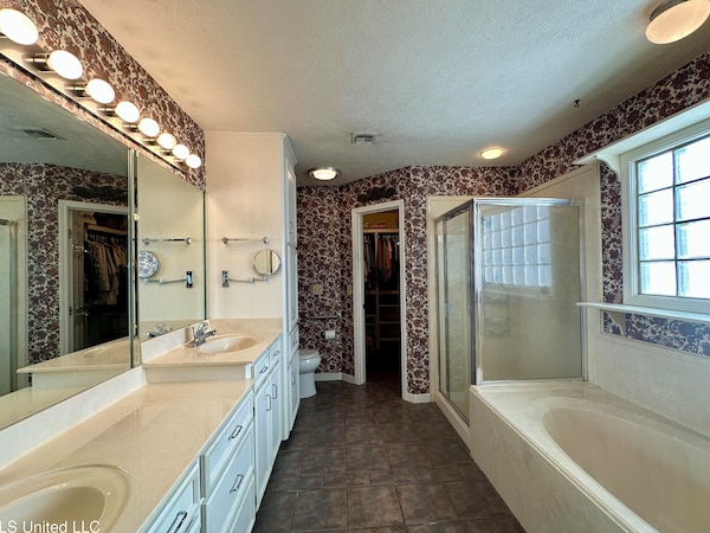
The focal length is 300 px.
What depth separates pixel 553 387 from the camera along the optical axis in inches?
82.0

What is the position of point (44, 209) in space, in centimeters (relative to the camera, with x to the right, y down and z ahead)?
(-104, -19, 102)

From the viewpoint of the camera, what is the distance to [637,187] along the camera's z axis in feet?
6.04

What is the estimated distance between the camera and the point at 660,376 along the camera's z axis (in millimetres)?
1638

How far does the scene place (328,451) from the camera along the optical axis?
2.21 metres

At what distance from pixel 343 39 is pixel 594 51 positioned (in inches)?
48.8

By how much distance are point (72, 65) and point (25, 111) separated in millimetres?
241

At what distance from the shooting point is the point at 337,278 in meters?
3.69

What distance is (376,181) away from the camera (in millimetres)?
3343

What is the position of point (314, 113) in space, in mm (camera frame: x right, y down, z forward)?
(-271, -1027, 2009)

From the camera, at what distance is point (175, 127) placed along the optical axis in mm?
1890

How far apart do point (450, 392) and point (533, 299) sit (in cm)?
114

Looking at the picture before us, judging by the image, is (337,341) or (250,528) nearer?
(250,528)

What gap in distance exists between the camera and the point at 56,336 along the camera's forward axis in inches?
42.0

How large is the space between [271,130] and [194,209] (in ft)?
2.65

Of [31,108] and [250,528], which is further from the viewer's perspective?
[250,528]

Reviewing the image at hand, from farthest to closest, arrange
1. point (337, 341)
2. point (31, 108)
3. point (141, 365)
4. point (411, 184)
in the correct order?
point (337, 341) > point (411, 184) > point (141, 365) > point (31, 108)

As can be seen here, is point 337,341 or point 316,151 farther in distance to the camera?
point 337,341

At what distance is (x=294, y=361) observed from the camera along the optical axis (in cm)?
262

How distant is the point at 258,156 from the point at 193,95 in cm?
56

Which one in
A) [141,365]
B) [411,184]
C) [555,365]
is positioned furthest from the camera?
[411,184]

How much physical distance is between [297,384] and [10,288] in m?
2.18

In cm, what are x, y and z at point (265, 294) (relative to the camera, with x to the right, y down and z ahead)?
(-68, 21, 229)
